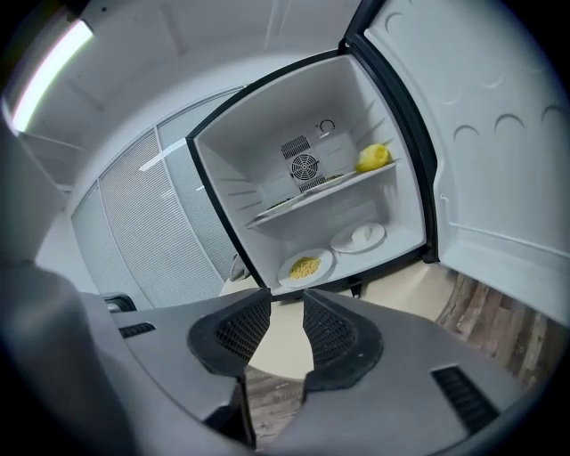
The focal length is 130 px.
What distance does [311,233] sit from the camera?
0.469 meters

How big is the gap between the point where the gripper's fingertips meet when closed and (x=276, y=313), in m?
0.272

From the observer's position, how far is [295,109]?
0.288 meters

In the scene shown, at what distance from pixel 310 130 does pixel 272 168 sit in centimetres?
17.4

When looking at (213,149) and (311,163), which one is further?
(311,163)

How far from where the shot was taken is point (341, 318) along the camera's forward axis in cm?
6.0

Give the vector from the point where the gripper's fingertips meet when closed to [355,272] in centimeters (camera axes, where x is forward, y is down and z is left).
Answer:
(15.3, 4.8, -15.5)

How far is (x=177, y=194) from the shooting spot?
1121 millimetres

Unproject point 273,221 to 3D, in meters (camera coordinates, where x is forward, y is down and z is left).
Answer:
(0.479, -0.012, 0.044)

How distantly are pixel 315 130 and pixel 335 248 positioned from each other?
364 millimetres

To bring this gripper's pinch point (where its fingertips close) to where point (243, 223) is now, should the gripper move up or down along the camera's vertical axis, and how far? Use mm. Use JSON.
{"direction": "up", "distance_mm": 57}

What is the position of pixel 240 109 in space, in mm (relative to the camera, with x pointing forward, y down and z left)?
(218, -235, 95)

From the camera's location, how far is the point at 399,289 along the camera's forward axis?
0.208 metres

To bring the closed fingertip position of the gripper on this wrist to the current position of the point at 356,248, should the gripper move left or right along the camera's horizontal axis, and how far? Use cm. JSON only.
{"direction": "right", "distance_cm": 18.0}

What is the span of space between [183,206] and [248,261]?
129.0cm

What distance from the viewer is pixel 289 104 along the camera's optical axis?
0.260m

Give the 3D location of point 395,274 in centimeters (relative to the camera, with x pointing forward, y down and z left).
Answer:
(24.2, 11.2, -24.5)

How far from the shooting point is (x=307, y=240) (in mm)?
477

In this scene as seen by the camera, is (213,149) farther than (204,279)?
No

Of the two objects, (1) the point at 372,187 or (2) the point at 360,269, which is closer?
(2) the point at 360,269

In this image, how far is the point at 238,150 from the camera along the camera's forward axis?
0.371 metres

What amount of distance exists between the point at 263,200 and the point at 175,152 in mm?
1393

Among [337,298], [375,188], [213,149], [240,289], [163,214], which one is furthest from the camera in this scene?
[163,214]

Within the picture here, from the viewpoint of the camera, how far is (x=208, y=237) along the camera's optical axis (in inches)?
47.95

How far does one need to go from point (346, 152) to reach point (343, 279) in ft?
1.190

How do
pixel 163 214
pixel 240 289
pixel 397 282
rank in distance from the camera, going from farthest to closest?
1. pixel 163 214
2. pixel 240 289
3. pixel 397 282

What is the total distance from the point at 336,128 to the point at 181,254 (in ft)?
5.257
